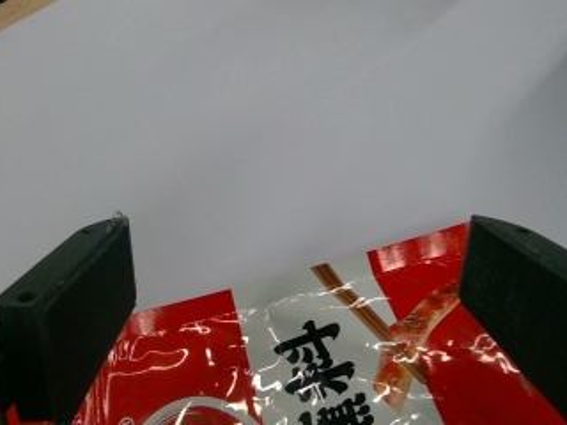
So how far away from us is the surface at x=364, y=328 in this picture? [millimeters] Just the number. 144
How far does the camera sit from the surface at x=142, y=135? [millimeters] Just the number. 221
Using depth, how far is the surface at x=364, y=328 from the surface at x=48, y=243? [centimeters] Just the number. 15.6
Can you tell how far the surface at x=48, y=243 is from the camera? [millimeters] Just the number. 185
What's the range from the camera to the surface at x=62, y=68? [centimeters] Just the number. 25.9
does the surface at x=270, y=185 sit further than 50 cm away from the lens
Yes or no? No
